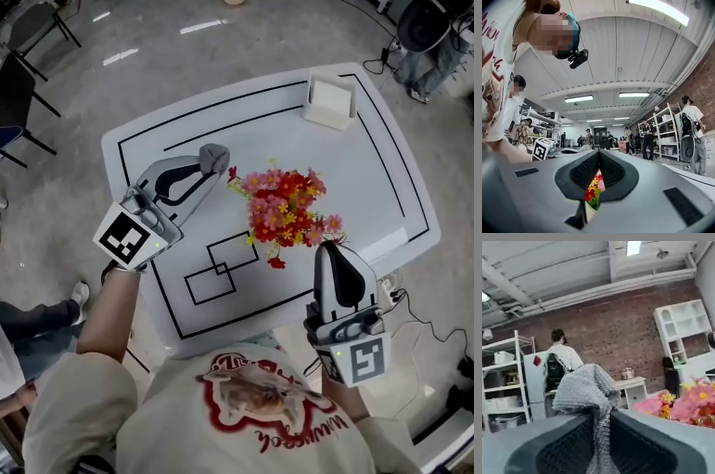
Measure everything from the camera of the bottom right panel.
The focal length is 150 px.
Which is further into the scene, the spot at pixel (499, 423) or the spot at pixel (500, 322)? the spot at pixel (500, 322)
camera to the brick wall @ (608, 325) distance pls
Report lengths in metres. about 3.19 m
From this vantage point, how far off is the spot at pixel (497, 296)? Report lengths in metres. about 2.87 m
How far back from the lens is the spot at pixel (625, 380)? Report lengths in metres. about 2.88 m
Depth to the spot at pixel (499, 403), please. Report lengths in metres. about 2.60 m
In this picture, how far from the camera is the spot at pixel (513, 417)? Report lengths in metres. about 2.62 m
